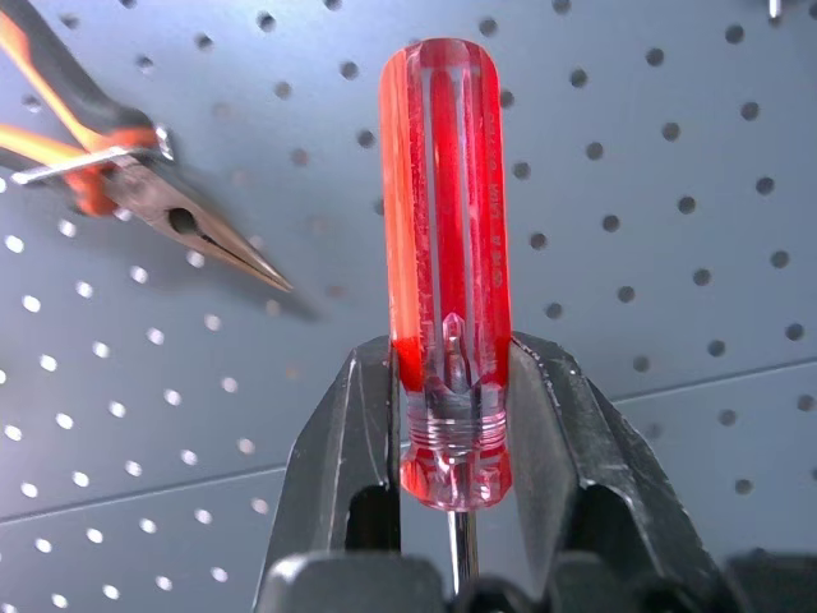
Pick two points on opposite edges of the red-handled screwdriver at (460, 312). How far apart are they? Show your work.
True size ≈ 2.4 cm
Opposite edges: (390, 316), (509, 310)
Apparent size = √((509 − 390)² + (316 − 310)²) = 119 px
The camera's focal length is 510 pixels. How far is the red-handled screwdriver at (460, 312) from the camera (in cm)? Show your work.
Distance = focal length × true size / apparent size = 510 × 2.4 / 119 = 10.3 cm
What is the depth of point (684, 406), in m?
0.212
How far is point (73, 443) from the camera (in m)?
0.228
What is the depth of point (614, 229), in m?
0.205
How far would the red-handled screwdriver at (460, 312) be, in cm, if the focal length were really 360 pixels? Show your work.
Distance = focal length × true size / apparent size = 360 × 2.4 / 119 = 7.3 cm
